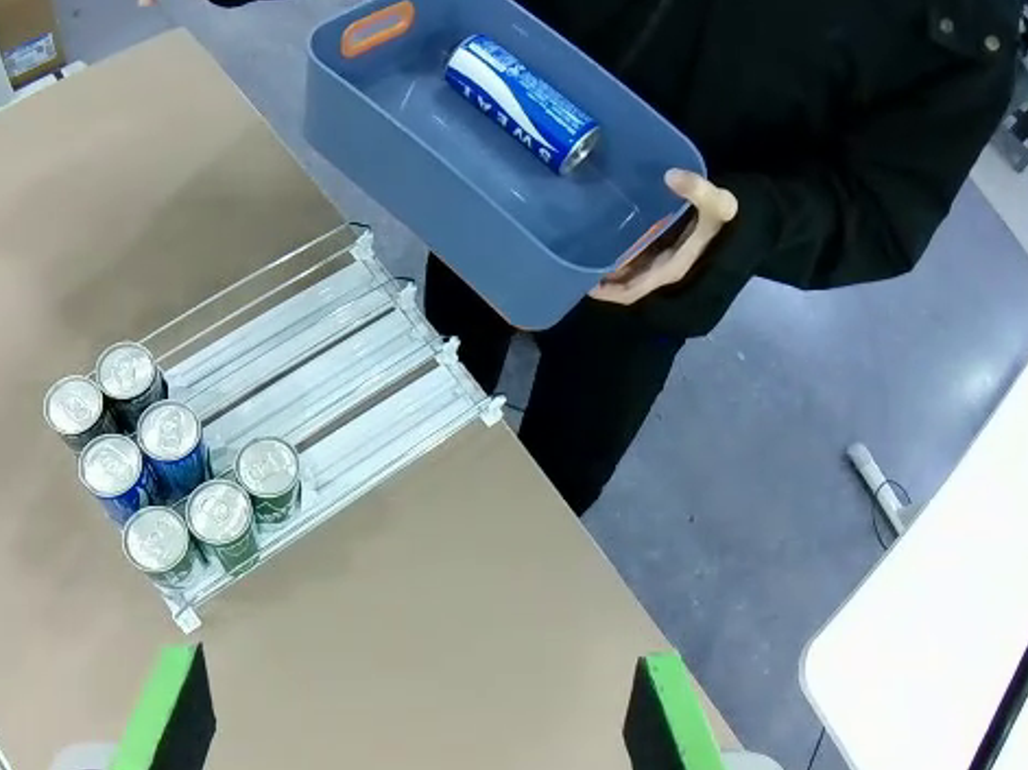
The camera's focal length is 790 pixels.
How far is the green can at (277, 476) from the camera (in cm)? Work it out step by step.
Actual size ≈ 4.3 cm
Endpoints: (248, 490), (297, 467)
Apparent size = √((297 − 248)² + (490 − 467)²) = 54 px
Distance = focal length × actual size / apparent size = 790 × 4.3 / 54 = 62.9 cm
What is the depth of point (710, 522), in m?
1.812
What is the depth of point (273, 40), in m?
2.019
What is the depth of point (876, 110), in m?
0.541
